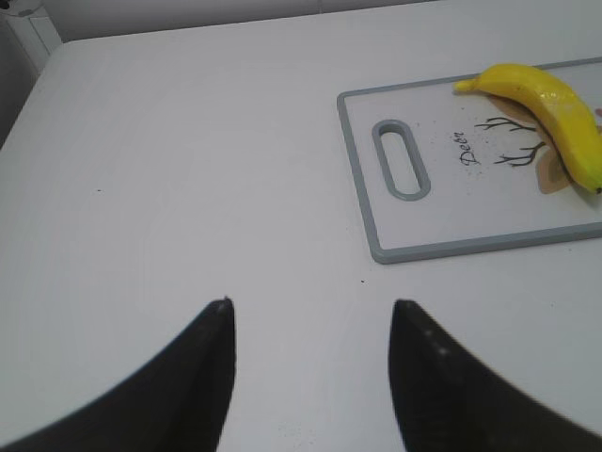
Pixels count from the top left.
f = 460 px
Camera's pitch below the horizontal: 53°
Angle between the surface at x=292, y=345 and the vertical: 90°
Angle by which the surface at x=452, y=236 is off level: 1°
